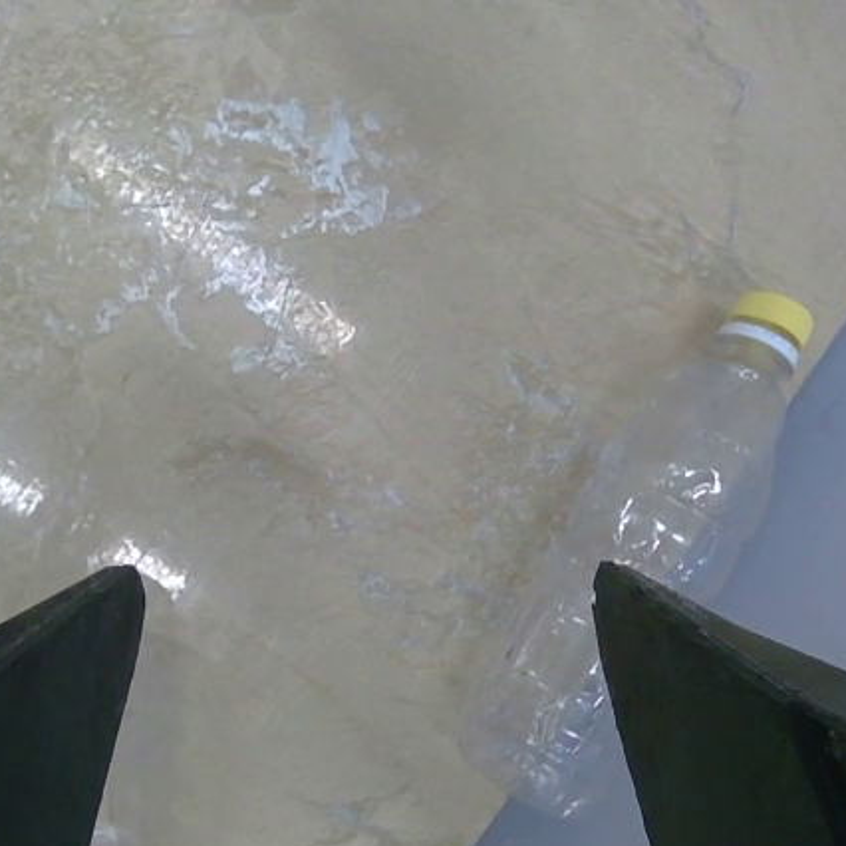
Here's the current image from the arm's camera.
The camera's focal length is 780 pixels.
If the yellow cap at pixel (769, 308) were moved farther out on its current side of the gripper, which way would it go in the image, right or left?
right
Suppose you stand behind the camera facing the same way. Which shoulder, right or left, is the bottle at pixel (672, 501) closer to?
right
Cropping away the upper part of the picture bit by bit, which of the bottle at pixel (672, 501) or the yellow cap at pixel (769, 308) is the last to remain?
the bottle
